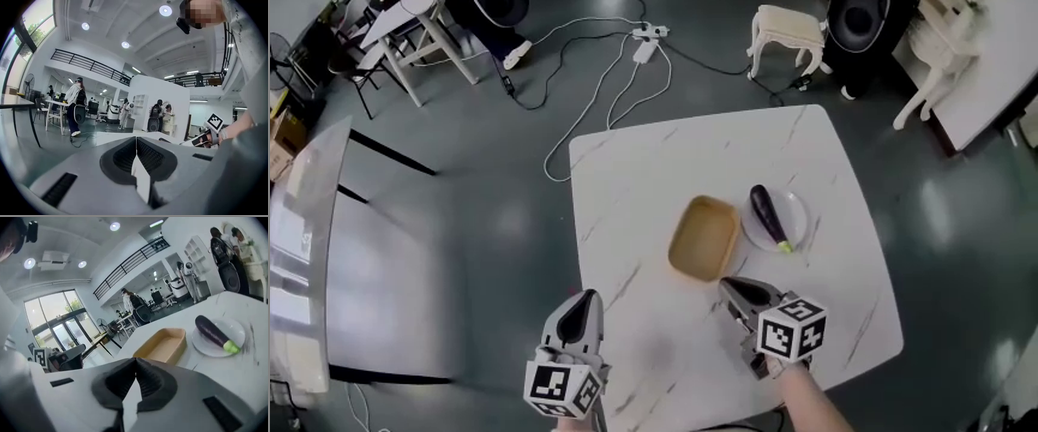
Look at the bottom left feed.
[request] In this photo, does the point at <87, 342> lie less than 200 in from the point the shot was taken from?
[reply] Yes
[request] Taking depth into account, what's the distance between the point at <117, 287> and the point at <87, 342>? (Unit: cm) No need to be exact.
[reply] Close to 374 cm.
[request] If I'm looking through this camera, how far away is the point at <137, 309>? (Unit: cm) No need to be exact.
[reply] It's roughly 179 cm from the lens.
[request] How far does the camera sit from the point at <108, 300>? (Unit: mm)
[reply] Its depth is about 5033 mm.
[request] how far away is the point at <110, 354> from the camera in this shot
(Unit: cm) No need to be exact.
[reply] It's roughly 204 cm from the lens.
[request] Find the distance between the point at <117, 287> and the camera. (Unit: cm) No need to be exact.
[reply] The camera is 412 cm from the point at <117, 287>.
